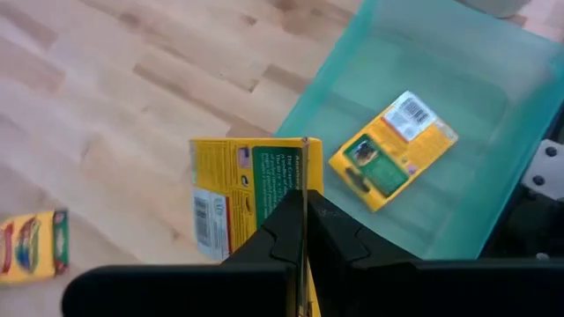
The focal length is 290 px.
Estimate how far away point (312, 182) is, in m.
0.111
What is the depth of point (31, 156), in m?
0.354
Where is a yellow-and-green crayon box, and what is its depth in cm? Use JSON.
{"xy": [33, 233], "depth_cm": 32.1}
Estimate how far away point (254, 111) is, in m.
0.327
